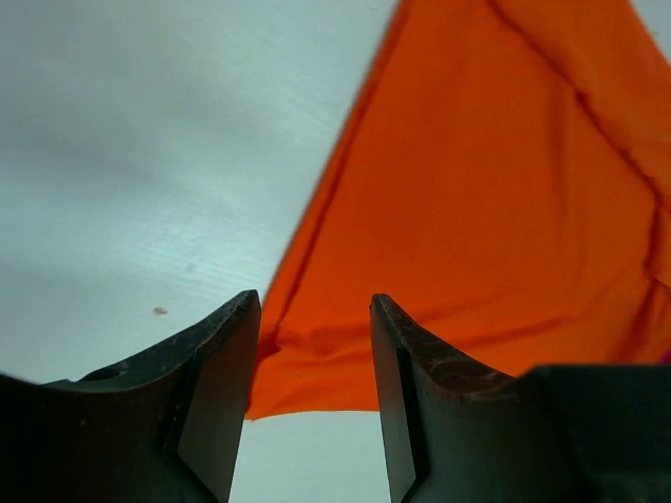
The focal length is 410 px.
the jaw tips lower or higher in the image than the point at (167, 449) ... higher
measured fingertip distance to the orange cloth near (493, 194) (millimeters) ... 207
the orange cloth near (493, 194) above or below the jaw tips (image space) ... above
